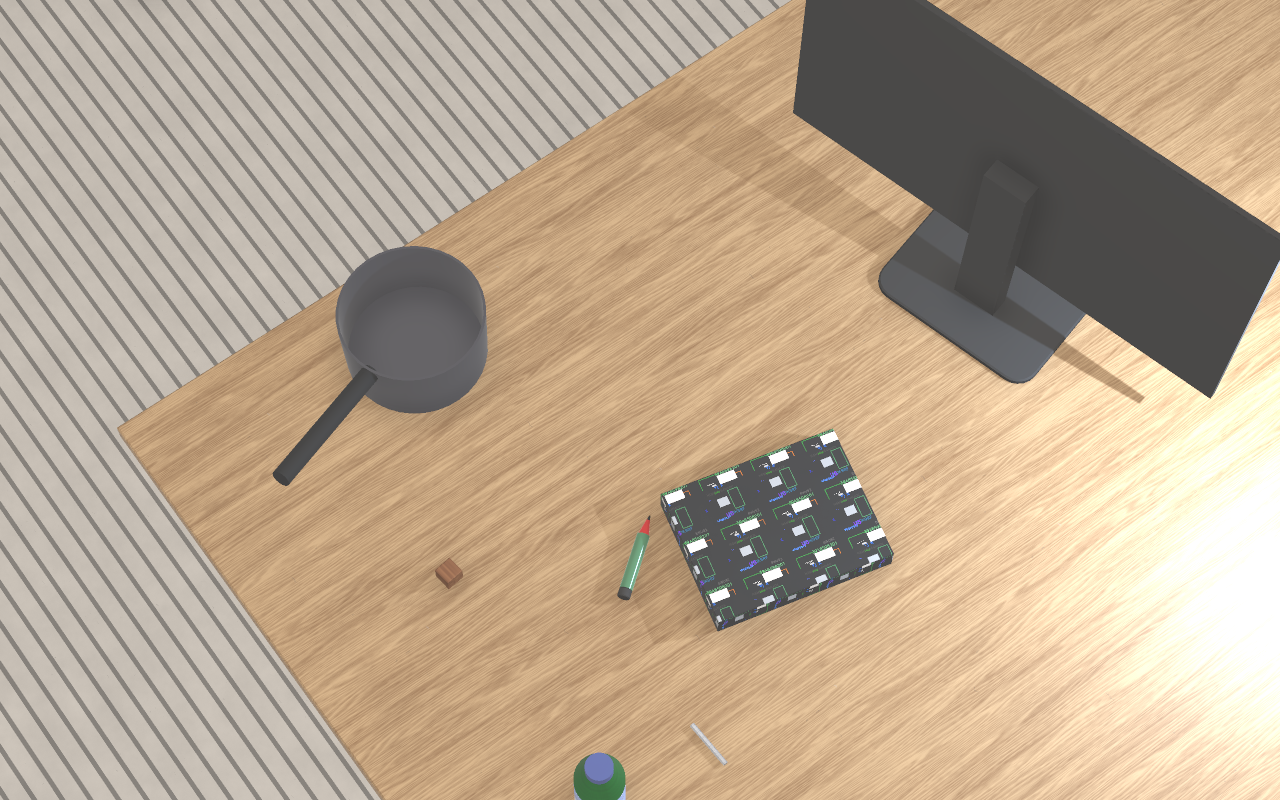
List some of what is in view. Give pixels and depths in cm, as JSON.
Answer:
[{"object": "marker", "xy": [634, 561], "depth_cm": 285.3}, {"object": "block", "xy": [449, 573], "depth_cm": 283.9}]

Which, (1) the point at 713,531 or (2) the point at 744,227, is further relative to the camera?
(2) the point at 744,227

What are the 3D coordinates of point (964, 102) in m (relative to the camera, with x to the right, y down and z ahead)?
(0.345, -0.317, 2.726)

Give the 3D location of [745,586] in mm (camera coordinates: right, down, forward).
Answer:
(116, 206, 2823)

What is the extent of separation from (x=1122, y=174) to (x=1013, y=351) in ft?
1.29

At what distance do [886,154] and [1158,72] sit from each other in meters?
0.43

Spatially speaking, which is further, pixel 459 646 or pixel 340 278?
pixel 340 278

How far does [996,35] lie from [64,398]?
5.007ft

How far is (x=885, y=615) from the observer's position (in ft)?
9.33

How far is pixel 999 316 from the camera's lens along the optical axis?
2.99m

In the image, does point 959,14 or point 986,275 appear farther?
point 959,14

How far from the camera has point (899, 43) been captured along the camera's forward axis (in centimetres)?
272.4

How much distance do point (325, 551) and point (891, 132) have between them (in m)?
0.79

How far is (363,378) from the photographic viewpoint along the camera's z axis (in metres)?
2.85

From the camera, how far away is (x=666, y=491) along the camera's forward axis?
290.5 centimetres

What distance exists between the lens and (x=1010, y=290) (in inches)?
118.23

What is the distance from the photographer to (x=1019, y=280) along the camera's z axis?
3009 millimetres

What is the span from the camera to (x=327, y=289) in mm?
3903
